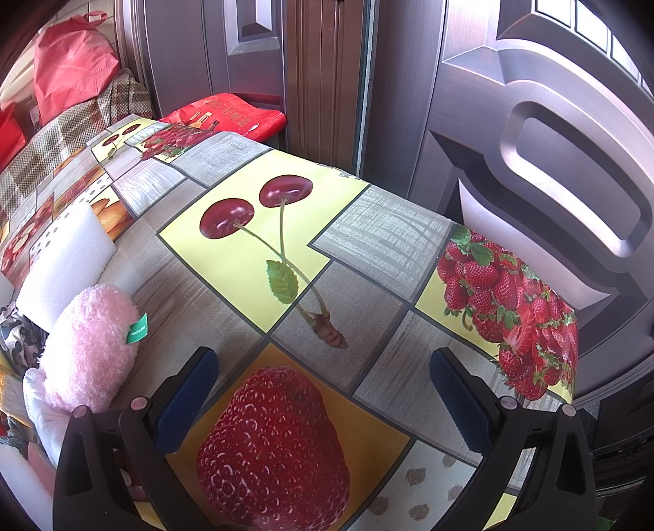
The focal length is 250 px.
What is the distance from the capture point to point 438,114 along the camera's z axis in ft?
0.955

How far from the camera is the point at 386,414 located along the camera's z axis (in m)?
0.095

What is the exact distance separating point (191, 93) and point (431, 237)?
0.782 metres

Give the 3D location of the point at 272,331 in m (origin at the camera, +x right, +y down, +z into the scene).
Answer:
(-0.025, 0.026, 0.117)

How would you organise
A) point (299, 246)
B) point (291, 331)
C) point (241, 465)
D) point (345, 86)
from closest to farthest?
1. point (241, 465)
2. point (291, 331)
3. point (299, 246)
4. point (345, 86)

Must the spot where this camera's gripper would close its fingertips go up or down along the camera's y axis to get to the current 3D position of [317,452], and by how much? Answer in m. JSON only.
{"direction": "down", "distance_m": 0.036}

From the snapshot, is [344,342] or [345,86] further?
[345,86]

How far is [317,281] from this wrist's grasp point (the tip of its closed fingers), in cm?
3.4

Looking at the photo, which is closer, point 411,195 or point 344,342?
point 344,342

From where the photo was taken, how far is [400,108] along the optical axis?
0.321 metres

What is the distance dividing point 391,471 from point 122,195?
0.307 metres

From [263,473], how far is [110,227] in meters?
0.225

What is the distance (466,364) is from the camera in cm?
10.4

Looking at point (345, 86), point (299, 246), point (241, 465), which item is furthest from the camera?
point (345, 86)

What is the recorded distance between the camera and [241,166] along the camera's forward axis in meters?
0.195

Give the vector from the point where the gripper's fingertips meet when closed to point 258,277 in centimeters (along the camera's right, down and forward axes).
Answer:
(-3.6, -3.6, 0.5)

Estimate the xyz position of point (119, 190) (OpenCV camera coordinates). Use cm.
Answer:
(-22.1, -9.3, 19.3)

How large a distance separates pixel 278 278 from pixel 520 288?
0.491ft

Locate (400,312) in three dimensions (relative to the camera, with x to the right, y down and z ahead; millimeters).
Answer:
(38, 18, 121)

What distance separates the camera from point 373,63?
0.210 m

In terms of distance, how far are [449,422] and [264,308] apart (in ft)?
0.348

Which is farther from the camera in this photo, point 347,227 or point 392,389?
point 347,227

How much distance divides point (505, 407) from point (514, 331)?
2.98 inches

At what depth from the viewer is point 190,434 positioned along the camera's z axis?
8.7 cm

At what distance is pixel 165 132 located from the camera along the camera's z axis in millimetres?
265

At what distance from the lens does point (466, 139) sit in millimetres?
290

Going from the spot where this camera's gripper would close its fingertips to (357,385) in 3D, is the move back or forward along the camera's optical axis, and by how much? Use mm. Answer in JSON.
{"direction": "back", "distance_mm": 26}
